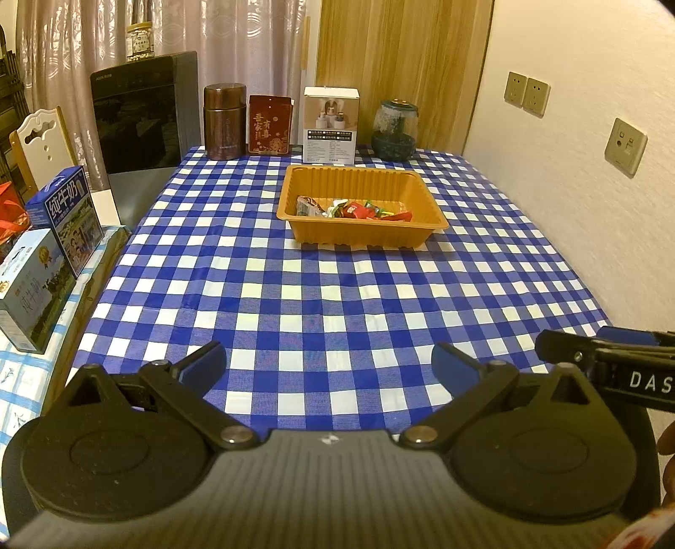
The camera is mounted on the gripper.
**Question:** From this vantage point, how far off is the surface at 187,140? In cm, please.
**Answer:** 94.4 cm

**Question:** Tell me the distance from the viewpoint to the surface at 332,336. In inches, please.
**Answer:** 15.0 in

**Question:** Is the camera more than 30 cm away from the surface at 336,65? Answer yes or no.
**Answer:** yes

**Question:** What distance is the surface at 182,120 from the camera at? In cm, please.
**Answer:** 87.2 cm

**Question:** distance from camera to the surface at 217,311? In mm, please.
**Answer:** 391 mm

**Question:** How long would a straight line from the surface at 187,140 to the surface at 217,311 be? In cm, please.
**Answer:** 81.4 cm

